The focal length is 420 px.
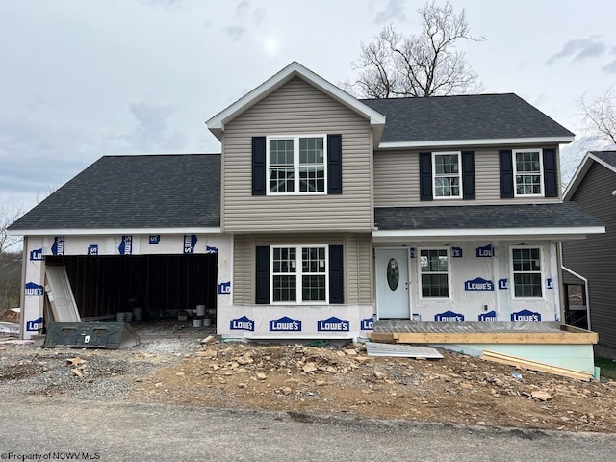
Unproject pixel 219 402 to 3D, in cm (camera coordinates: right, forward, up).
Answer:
(-134, 643, -262)

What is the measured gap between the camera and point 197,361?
8.80 m

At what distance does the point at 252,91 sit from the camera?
10.3m

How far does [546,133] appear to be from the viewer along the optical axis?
11703 mm

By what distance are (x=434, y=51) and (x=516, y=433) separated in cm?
2742

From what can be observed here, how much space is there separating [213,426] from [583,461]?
168 inches

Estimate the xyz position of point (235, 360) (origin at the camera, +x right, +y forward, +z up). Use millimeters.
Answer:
(-1516, 8781, -2701)

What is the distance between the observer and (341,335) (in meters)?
10.2

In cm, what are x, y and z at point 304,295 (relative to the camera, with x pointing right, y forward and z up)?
(-8, 1045, -159)

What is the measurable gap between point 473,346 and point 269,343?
4.87 metres

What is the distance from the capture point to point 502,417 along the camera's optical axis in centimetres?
611

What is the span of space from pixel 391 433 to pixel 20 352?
8.57 metres

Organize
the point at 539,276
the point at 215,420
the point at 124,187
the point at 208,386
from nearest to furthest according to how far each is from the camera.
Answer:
the point at 215,420 < the point at 208,386 < the point at 539,276 < the point at 124,187

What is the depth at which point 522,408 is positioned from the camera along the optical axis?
21.7 ft

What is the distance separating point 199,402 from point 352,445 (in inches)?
105

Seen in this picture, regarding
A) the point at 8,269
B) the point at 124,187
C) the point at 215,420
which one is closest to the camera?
the point at 215,420

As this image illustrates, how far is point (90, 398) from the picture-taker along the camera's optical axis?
6465mm

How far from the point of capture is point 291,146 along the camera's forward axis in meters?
10.5

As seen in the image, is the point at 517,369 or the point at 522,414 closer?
the point at 522,414

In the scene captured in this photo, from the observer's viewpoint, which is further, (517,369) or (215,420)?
(517,369)

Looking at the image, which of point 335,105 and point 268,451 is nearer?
point 268,451

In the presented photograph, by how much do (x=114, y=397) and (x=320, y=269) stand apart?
5365 millimetres

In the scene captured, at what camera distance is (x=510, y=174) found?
39.1ft
